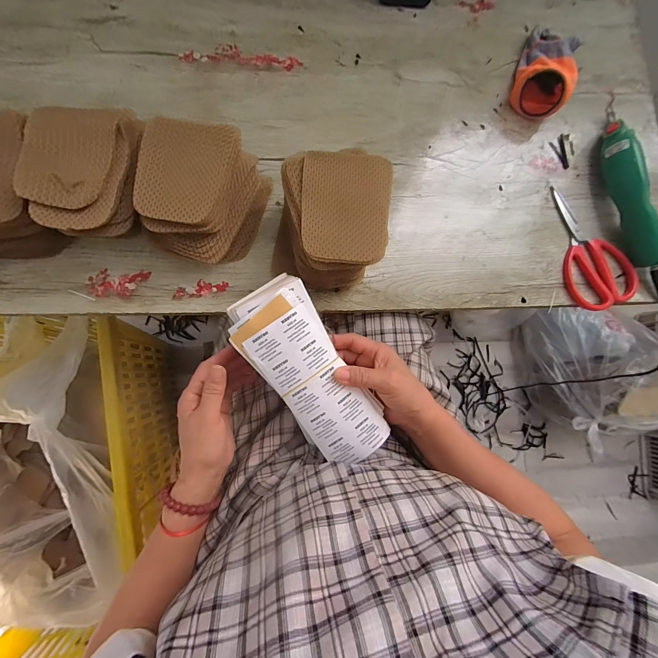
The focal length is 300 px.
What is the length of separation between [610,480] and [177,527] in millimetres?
1252

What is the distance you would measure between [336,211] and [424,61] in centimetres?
35.7

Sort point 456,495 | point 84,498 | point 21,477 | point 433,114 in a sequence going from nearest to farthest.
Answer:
1. point 456,495
2. point 84,498
3. point 433,114
4. point 21,477

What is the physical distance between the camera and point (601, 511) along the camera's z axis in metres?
0.941

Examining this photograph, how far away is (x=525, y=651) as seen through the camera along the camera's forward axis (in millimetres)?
160

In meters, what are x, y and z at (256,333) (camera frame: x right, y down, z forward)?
(-0.072, 0.005, 0.303)

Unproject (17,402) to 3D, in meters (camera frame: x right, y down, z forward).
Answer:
(-0.451, 0.106, 0.440)

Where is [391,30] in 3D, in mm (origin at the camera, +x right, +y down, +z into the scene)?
(97, -460, 466)

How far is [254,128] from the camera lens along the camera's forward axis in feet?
1.377

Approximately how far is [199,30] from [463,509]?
2.223 ft

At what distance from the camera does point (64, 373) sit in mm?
424

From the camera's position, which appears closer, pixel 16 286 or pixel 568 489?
pixel 16 286

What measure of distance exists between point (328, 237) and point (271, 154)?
0.644 ft

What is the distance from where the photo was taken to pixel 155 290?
1.248ft

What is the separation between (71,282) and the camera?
375 millimetres

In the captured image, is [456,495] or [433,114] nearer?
[456,495]

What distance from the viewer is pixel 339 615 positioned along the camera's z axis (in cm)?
17.4

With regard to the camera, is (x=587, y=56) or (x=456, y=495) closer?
(x=456, y=495)

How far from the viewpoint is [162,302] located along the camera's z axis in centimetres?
37.6

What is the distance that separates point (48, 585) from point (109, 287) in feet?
1.665

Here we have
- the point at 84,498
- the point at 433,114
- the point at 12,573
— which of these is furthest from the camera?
the point at 12,573

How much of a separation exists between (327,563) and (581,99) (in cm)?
71.5

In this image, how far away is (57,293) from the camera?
1.197 feet
